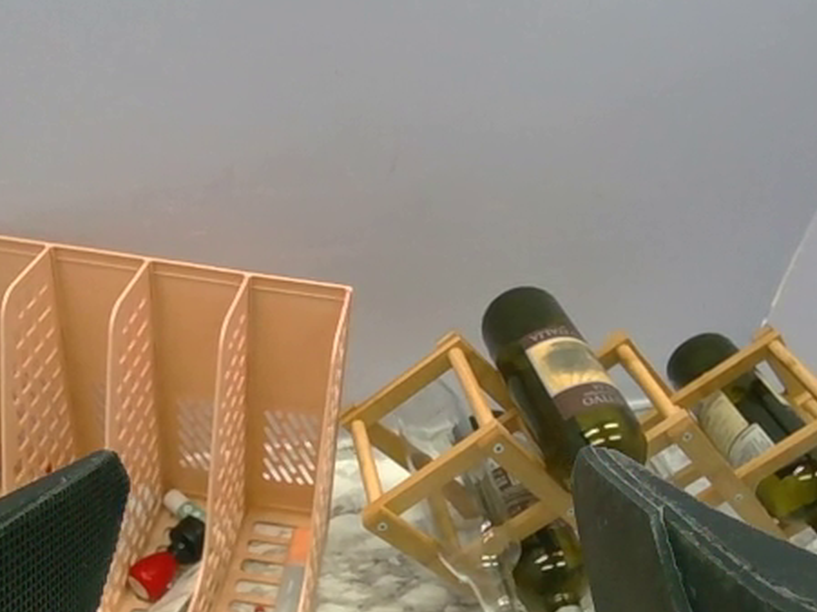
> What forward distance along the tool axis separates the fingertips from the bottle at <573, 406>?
257 mm
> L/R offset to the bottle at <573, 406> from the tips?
Right 144 mm
